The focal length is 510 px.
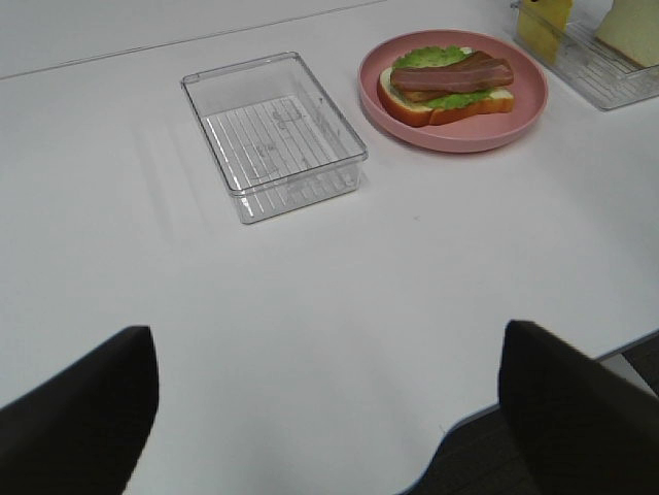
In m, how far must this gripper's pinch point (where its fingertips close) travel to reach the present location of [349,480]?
0.246

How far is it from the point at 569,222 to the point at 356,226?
0.648ft

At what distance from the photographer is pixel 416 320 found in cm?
40.5

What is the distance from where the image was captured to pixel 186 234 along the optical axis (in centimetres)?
46.2

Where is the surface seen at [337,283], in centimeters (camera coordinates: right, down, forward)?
(0.8, 4.9, 42.9)

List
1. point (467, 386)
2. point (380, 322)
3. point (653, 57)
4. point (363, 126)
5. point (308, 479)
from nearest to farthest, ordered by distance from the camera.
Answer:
1. point (308, 479)
2. point (467, 386)
3. point (380, 322)
4. point (363, 126)
5. point (653, 57)

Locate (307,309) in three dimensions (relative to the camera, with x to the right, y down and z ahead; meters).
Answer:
(-0.016, 0.069, 0.411)

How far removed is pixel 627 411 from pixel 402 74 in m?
0.524

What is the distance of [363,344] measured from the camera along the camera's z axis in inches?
15.39

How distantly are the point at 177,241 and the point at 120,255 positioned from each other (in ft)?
0.159

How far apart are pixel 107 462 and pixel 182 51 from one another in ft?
2.119

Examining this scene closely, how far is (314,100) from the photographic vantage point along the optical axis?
1.815 ft

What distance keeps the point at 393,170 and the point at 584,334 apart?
22.8 cm

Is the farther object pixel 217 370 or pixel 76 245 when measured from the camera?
pixel 76 245

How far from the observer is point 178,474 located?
0.330m

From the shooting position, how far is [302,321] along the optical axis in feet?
1.326

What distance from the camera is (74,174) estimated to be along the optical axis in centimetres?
51.2

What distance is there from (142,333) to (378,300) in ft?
1.048

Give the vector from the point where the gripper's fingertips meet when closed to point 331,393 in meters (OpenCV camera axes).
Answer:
(0.002, 0.089, 0.245)

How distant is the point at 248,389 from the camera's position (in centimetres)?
36.8

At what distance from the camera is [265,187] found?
1.442ft

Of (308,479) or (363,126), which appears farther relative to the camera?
(363,126)

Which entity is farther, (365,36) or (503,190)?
(365,36)

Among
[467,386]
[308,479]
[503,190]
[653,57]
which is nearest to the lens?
[308,479]

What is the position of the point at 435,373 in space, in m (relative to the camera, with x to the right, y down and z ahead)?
(0.079, 0.110, 0.376)

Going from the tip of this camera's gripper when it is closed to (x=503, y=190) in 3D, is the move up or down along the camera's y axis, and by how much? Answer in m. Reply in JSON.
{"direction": "up", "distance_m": 0.066}

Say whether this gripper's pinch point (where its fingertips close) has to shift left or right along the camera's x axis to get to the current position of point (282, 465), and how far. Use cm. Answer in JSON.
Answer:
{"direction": "left", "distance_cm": 2.9}
